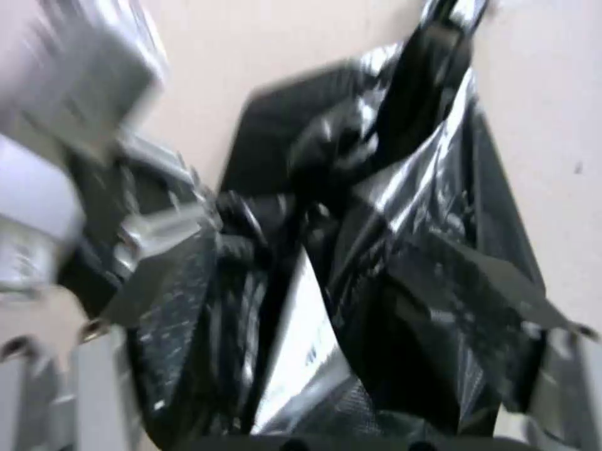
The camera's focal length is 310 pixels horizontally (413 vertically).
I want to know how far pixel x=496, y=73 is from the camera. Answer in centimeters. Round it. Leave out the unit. 24
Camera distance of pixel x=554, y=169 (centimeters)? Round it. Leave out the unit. 23
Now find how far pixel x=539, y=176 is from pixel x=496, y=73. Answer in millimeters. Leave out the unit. 70
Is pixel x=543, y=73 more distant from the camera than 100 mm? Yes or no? yes
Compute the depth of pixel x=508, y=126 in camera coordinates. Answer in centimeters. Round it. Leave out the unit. 24
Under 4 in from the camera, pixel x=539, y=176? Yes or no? no
